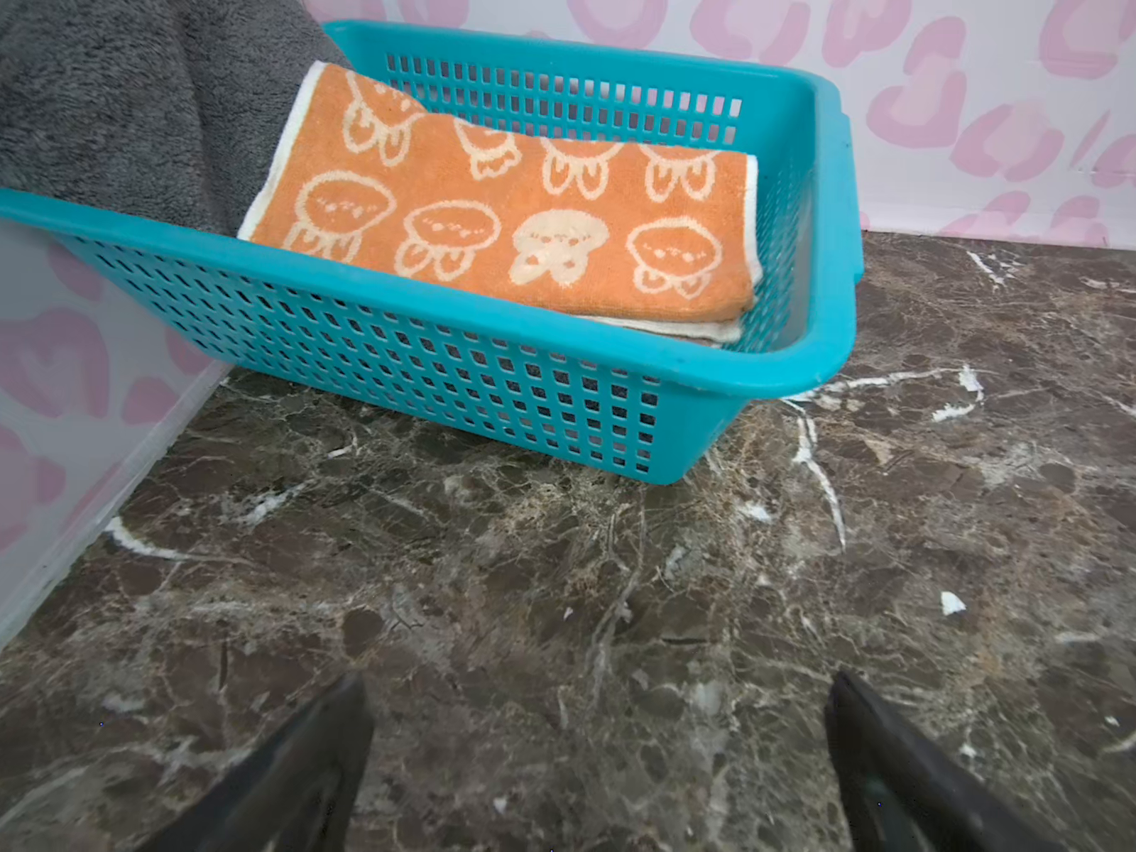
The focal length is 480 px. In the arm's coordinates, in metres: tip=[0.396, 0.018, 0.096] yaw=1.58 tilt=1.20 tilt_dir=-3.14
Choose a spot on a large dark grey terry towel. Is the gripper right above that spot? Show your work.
Large dark grey terry towel: pixel (116, 104)
Spot straight below the gripper: (583, 776)
Offset right in the image ≈ -0.200 m
Offset up in the image ≈ 0.205 m
Image right, in the arm's axes = (cos(yaw), sin(yaw)) = (cos(1.58), sin(1.58)) = (-0.009, 1.000)
Image up, in the arm's axes = (-sin(yaw), cos(yaw)) = (-1.000, -0.009)
Move = offset right × image right + offset up × image up = -0.200 × (-0.009, 1.000) + 0.205 × (-1.000, -0.009) = (-0.203, -0.202) m
Target = tip + move = (0.396, 0.018) + (-0.203, -0.202) = (0.193, -0.184) m
Distance to move = √((-0.203)² + (-0.202)²) = 0.286 m
Lined up (within 0.02 m)? 0.286 ≥ 0.02, so no
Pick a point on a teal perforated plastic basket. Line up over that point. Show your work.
Teal perforated plastic basket: pixel (623, 400)
Spot straight below the gripper: (583, 776)
Offset right in the image ≈ 0.012 m
Offset up in the image ≈ 0.092 m
Image right, in the arm's axes = (cos(yaw), sin(yaw)) = (cos(1.58), sin(1.58)) = (-0.009, 1.000)
Image up, in the arm's axes = (-sin(yaw), cos(yaw)) = (-1.000, -0.009)
Move = offset right × image right + offset up × image up = 0.012 × (-0.009, 1.000) + 0.092 × (-1.000, -0.009) = (-0.092, 0.011) m
Target = tip + move = (0.396, 0.018) + (-0.092, 0.011) = (0.304, 0.029) m
Distance to move = √((-0.092)² + 0.011²) = 0.093 m
Already lined up (within 0.02 m)? 0.093 ≥ 0.02, so no
